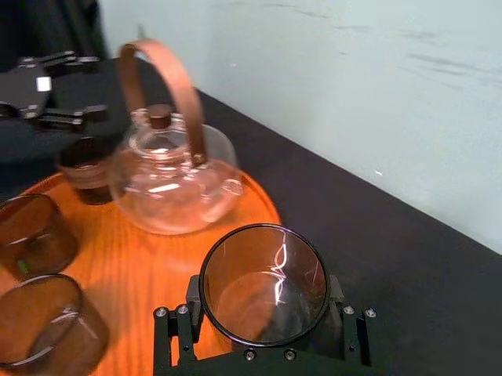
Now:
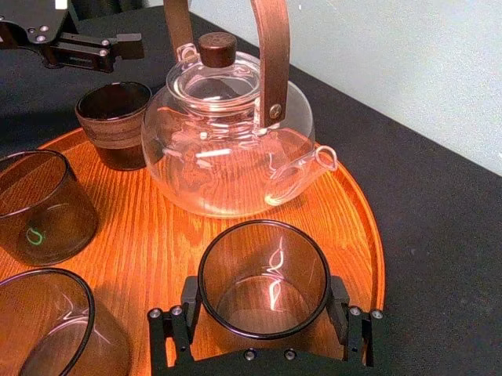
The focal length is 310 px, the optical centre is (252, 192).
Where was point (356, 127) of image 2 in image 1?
[280, 157]
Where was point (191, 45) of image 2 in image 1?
[142, 110]
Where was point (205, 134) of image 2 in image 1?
[155, 175]
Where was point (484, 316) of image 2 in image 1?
[354, 284]
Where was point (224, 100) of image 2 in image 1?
[167, 151]
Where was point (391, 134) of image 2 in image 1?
[306, 160]
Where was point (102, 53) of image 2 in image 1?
[78, 122]
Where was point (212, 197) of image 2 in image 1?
[165, 219]
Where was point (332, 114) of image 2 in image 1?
[263, 148]
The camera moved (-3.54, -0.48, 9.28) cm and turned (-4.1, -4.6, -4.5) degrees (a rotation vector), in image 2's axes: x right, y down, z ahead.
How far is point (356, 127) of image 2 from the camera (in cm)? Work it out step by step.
Same point in image 1: (280, 157)
Lens distortion: small
Without the rotation = (280, 157) rotated by (4.1, 4.6, 4.5) degrees = (309, 137)
Parallax in x = 309 − 356 = -47 px
Pixels from centre = 309 − 252 = 57 px
Depth = (focal length × move right − pixels from centre × move ahead) / parallax = (310 × (-3.54) − 57 × 9.28) / (-47) = (-1097.4 − 528.96) / (-47) = -1626.36 / (-47) = 34.6 cm
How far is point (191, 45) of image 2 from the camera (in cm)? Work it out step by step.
Same point in image 1: (142, 110)
Lens distortion: small
Without the rotation = (142, 110) rotated by (4.1, 4.6, 4.5) degrees = (175, 81)
Parallax in y = 81 − 45 = 36 px
Pixels from centre = 81 − 192 = -111 px
Depth = (focal length × move down − pixels from centre × move ahead) / parallax = (310 × (-0.48) − (-111) × 9.28) / 36 = (-148.8 − (-1030.08)) / 36 = 881.28 / 36 = 24.5 cm
